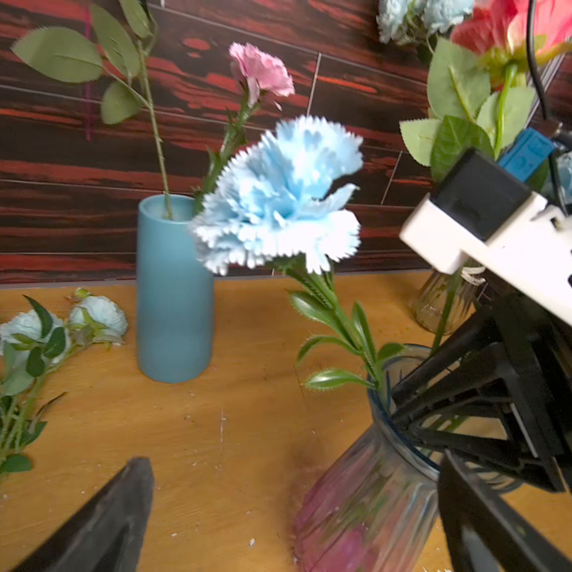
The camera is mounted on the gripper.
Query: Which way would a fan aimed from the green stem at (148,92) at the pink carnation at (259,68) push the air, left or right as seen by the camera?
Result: right
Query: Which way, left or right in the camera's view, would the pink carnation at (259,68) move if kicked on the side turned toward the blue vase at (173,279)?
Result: right
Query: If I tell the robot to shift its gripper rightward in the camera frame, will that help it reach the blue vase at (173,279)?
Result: no
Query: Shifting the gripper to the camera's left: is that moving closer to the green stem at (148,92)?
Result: yes
